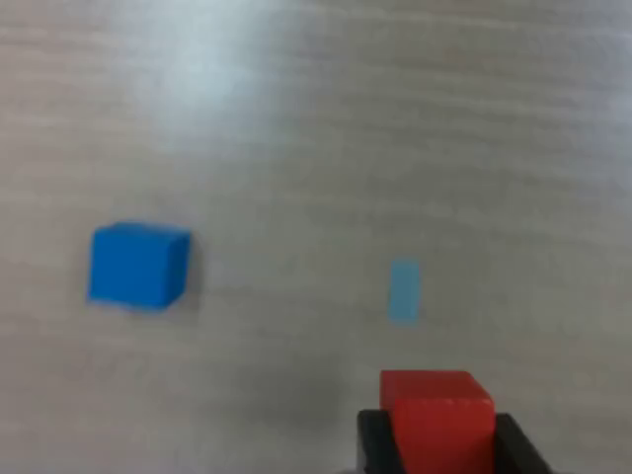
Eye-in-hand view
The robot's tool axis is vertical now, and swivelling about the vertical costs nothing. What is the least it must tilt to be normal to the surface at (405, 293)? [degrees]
1 deg

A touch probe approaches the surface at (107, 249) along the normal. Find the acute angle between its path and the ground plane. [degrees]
89 deg

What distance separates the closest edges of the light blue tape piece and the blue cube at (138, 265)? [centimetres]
7.3cm

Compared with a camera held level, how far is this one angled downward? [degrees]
80 deg

